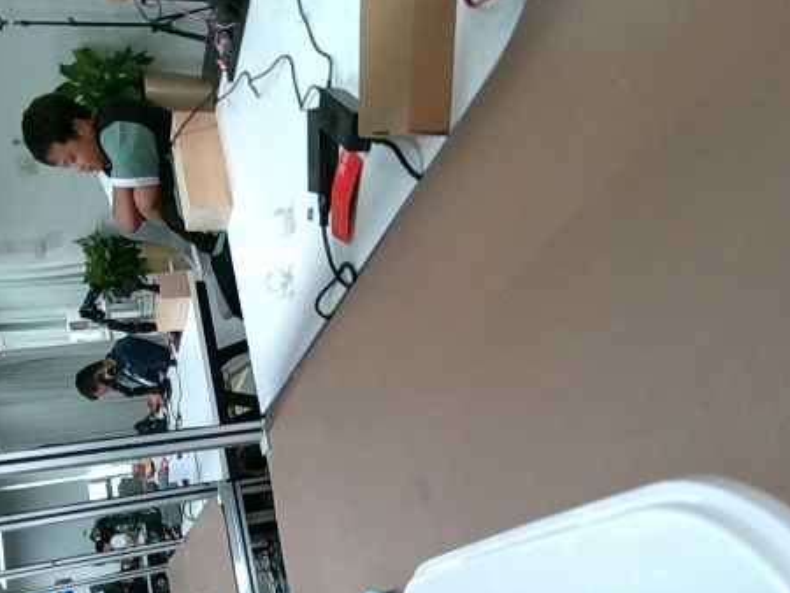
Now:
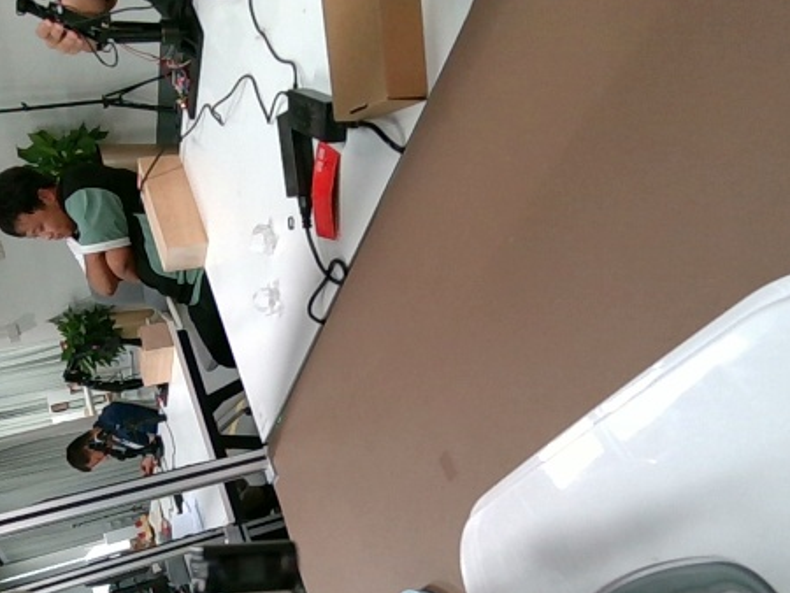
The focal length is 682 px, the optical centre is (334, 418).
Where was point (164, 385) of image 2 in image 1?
[177, 332]
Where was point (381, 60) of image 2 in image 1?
[407, 94]
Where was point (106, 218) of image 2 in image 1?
[139, 154]
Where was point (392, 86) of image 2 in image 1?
[414, 120]
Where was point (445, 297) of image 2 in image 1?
[439, 331]
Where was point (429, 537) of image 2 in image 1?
[397, 546]
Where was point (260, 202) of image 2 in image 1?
[285, 185]
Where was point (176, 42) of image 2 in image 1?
[222, 5]
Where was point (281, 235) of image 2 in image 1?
[300, 223]
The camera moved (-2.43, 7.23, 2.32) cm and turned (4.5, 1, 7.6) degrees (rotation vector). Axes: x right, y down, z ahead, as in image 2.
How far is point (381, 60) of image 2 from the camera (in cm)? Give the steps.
Same point in image 1: (407, 94)
Lens distortion: small
With the camera's turn undone = (407, 94) rotated by (-4.5, -1, -7.6) degrees = (354, 152)
Parallax in y = 152 − 60 = 92 px
Pixels from centre = 152 − 418 = -266 px
Depth = (focal length × move down − pixels from centre × move ahead) / parallax = (682 × 7.23 − (-266) × 2.32) / 92 = (4930.86 − (-617.12)) / 92 = 5547.98 / 92 = 60.3 cm
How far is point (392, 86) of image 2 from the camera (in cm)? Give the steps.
Same point in image 1: (414, 120)
Lens distortion: small
With the camera's turn undone = (414, 120) rotated by (-4.5, -1, -7.6) degrees = (364, 175)
Parallax in y = 175 − 86 = 89 px
Pixels from centre = 175 − 418 = -243 px
Depth = (focal length × move down − pixels from centre × move ahead) / parallax = (682 × 7.23 − (-243) × 2.32) / 89 = (4930.86 − (-563.76)) / 89 = 5494.62 / 89 = 61.7 cm
